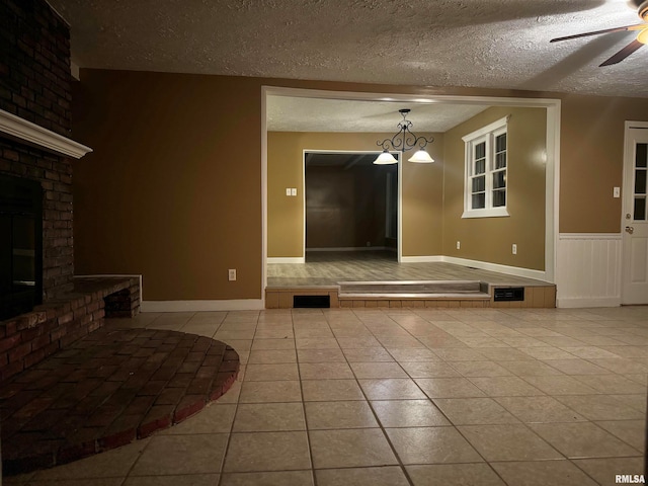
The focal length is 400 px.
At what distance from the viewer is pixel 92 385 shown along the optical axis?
2.15 meters

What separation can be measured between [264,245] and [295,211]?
2.99 metres

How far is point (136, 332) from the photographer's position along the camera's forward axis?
3.23m

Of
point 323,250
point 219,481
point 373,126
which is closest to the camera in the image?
point 219,481

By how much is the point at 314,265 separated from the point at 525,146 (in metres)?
3.68

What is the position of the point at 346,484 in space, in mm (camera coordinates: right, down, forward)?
(81, 856, 1421)

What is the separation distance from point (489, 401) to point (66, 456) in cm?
195

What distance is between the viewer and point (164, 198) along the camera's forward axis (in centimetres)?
420

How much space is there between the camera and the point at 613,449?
1661 millimetres

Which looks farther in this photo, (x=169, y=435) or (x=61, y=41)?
(x=61, y=41)

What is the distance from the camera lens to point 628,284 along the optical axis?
4.87m

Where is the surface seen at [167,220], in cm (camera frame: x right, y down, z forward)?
(-164, -24, 421)

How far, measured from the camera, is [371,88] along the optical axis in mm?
4422

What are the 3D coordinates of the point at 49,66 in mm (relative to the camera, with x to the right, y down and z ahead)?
(-2063, -1326, 3010)

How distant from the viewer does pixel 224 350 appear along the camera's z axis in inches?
111

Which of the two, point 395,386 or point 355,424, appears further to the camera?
point 395,386

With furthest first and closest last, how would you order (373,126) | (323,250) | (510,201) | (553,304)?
(323,250)
(373,126)
(510,201)
(553,304)

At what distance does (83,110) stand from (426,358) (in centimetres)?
403

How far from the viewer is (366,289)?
4.75 m

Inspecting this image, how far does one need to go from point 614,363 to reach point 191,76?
176 inches

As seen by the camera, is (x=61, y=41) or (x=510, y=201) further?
(x=510, y=201)

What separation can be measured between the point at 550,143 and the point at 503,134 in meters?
1.15

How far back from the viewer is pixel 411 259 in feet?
24.5
